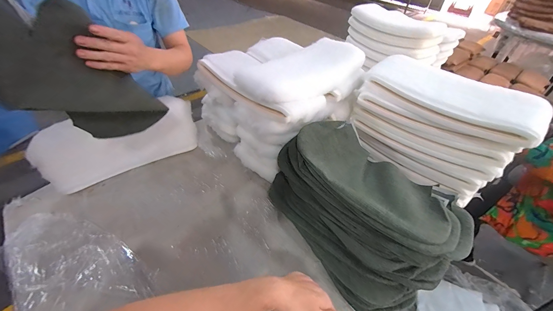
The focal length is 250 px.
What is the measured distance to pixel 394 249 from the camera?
1.864ft

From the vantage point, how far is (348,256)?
626mm

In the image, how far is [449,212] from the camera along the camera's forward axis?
0.636m

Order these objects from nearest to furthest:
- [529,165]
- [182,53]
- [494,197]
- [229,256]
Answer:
[229,256] → [182,53] → [529,165] → [494,197]

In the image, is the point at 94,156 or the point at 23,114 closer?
the point at 94,156

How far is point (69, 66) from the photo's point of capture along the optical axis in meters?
0.473

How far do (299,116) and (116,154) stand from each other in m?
0.636

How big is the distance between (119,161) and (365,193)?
32.14 inches

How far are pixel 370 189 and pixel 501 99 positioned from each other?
1.415ft

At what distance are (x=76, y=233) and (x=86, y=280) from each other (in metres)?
0.151

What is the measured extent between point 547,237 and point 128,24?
5.999 feet

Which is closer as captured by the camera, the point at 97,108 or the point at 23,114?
the point at 97,108

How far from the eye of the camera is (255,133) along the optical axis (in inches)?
30.10

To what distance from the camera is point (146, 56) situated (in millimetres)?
594

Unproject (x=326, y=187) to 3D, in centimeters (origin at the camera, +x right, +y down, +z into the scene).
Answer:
(13.3, 8.6, 65.9)

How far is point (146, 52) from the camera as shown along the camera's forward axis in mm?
597

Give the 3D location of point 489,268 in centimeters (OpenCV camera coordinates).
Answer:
(125.0, 66.3, 144.4)

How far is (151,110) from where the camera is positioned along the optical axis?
0.679m

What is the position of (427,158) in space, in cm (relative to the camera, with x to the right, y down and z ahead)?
(49.1, 1.0, 80.0)

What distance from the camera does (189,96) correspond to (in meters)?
2.712

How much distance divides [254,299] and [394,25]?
1.403 metres

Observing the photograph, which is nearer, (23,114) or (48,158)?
(48,158)

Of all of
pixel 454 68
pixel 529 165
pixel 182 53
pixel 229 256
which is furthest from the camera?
pixel 454 68
